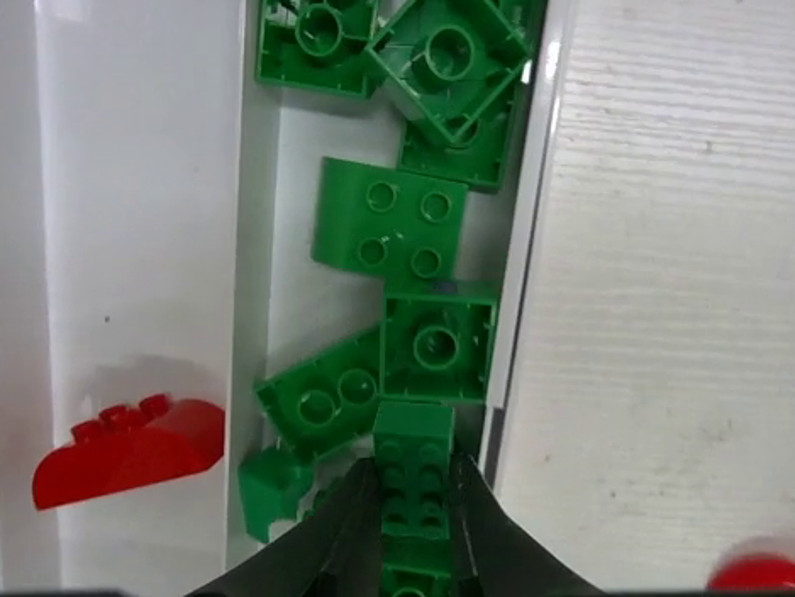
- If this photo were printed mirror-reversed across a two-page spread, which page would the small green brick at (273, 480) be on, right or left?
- Right
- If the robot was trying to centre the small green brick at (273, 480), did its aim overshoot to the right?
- Yes
